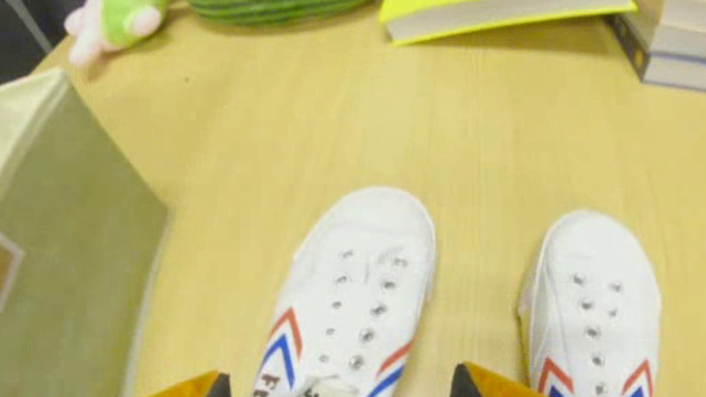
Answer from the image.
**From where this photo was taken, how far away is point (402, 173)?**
Roughly 36.1 centimeters.

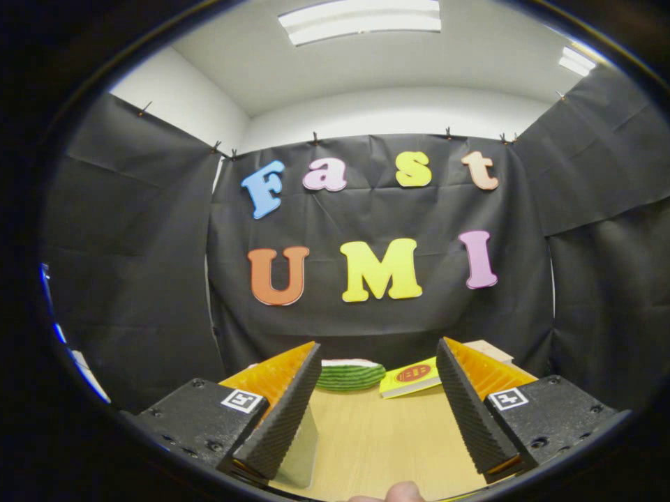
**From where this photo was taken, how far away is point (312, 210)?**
Roughly 121.2 centimeters.

